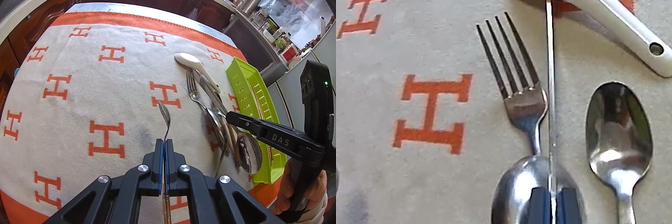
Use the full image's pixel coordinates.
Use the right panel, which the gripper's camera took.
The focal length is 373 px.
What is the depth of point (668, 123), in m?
0.159
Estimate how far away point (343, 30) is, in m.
0.255
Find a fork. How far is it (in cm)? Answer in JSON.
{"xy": [525, 98], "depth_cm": 18.2}
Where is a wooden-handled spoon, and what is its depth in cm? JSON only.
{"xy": [620, 132], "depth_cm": 15.4}
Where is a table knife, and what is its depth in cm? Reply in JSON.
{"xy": [549, 78], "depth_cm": 18.3}
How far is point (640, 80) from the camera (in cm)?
17.1
